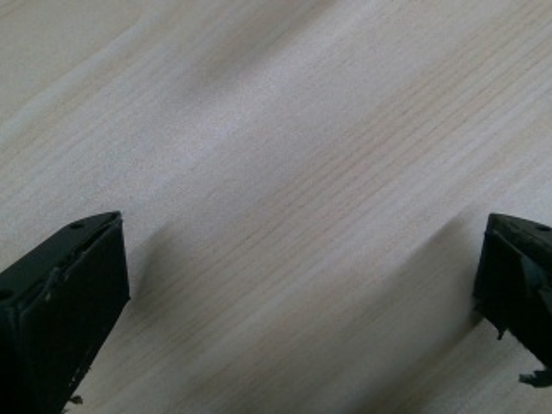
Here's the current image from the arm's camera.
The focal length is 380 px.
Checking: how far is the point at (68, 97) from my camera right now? 0.114 meters
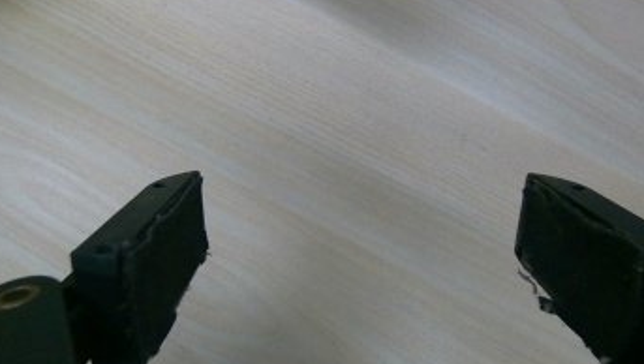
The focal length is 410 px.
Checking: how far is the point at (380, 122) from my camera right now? 0.177 meters
